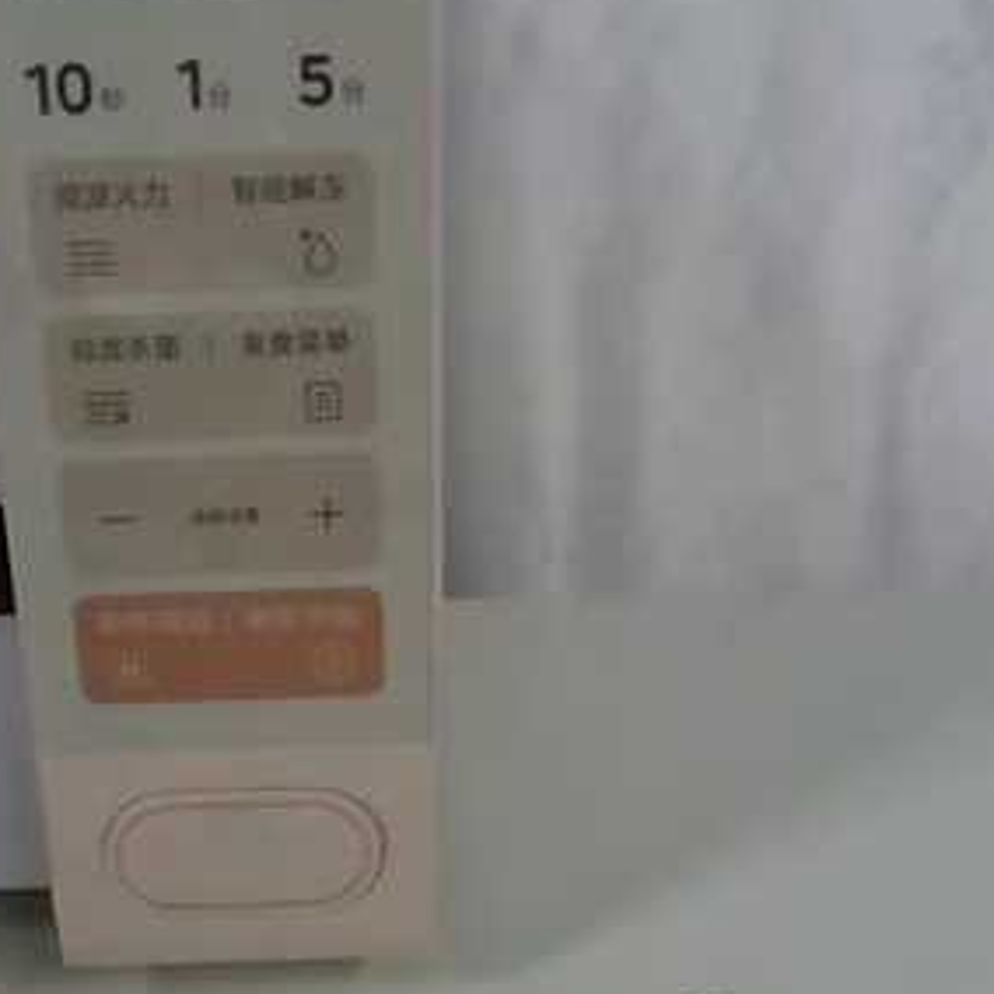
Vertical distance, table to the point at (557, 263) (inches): 4
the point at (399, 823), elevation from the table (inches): 2
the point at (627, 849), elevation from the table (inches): 0
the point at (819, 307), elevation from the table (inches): 3
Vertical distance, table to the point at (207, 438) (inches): 5
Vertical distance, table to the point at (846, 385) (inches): 2
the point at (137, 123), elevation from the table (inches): 7
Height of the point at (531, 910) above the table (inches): 0
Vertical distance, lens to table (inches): 8
